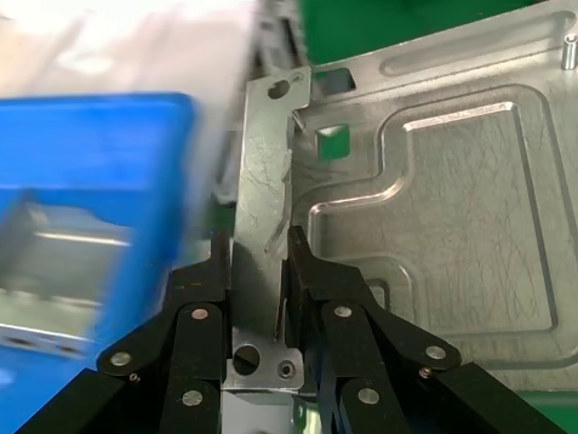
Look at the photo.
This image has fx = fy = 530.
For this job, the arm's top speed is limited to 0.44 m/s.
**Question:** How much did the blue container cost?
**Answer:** The photo can't tell me that.

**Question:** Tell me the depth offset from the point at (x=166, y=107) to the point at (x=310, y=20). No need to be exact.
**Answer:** ~47 inches

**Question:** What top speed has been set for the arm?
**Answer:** 0.44 m/s

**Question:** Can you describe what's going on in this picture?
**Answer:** A black two-fingered gripper is positioned around a narrow strip with holes, with a stamped panel on the right and a blurry blue container on the left.

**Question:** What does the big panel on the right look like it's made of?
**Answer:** It seems to be made of bare, silvery metal.

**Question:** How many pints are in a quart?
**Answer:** Two pints

